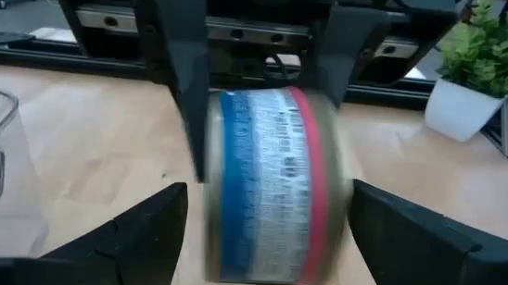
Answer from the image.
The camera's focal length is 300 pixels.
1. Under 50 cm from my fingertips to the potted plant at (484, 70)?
yes
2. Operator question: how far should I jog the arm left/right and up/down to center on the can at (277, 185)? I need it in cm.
right: 0.2, then up: 1.1
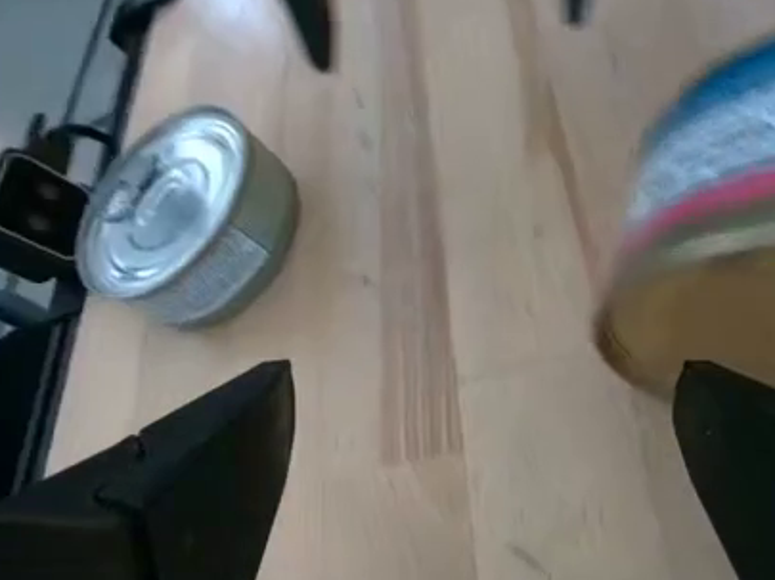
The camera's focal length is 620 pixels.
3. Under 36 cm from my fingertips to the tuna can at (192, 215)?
yes
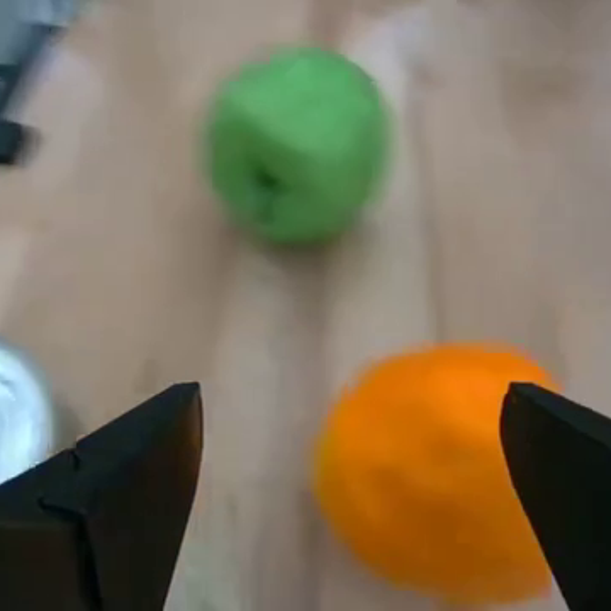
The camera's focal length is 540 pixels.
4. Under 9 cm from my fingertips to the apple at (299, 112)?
no
